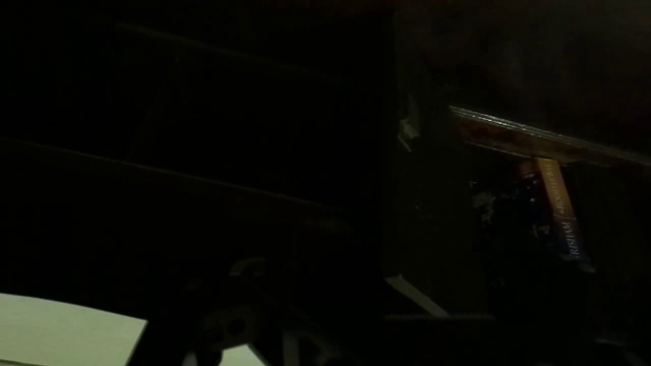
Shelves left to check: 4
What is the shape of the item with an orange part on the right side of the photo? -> It looks boxy, with a narrow, straight-edged side.
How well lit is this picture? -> It is very poorly lit, with most of the scene lost in near-black shadow.
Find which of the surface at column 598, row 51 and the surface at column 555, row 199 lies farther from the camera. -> Looks like the surface at column 555, row 199.
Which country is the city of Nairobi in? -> Kenya
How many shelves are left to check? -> 4 shelves
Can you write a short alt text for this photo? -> A very dark view of what looks like shelving, with a pale surface at the lower left and an orange and dark blue item at the right.
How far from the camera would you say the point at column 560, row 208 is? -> I'd estimate 0.373 m.
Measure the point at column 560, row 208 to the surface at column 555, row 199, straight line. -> Close to 0.010 m.
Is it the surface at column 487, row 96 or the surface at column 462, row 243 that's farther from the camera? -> I think the surface at column 487, row 96.
